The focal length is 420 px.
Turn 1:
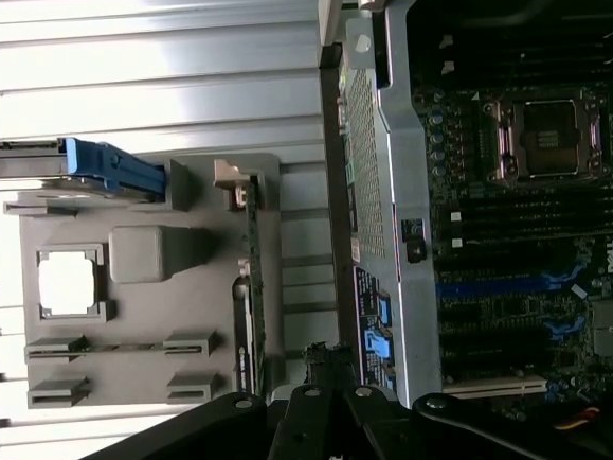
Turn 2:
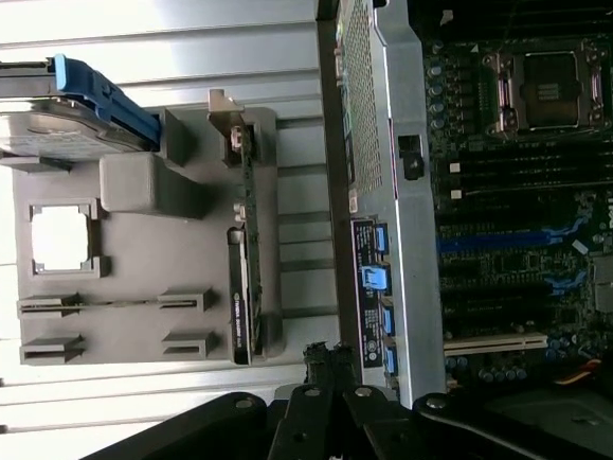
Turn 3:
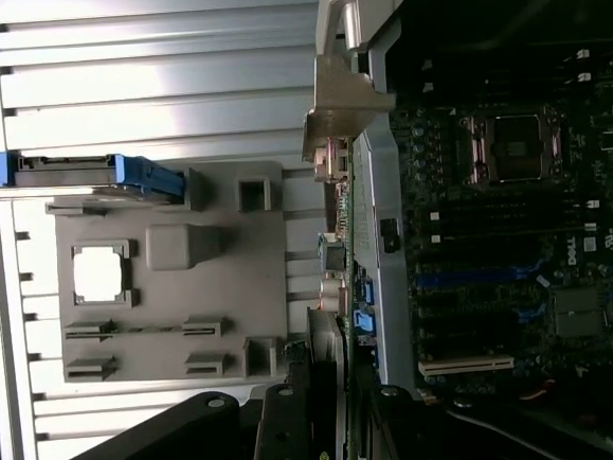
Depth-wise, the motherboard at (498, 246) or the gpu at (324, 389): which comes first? The gpu.
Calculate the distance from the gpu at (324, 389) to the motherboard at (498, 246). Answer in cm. 31.2 cm.
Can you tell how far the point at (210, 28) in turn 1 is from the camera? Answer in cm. 35.4 cm.
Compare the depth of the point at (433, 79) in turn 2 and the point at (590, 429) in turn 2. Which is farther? The point at (433, 79) in turn 2.
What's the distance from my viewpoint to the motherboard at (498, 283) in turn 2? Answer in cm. 33.4 cm.
